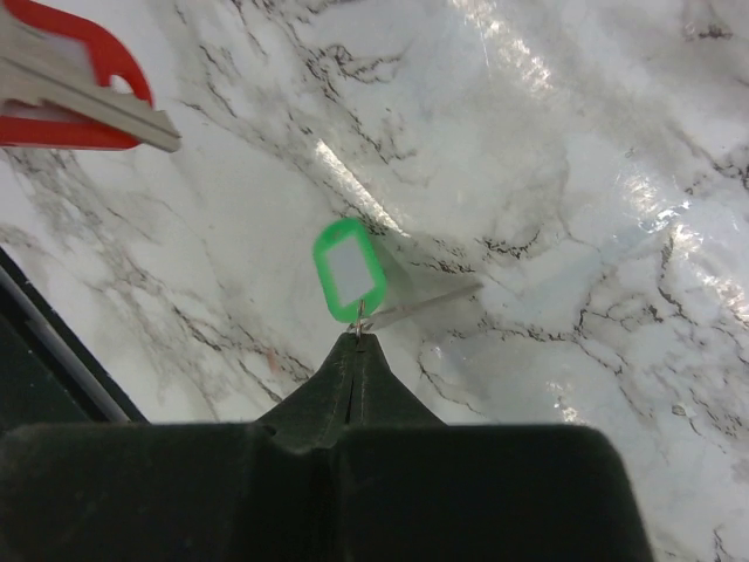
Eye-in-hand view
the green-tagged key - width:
2.1 centimeters
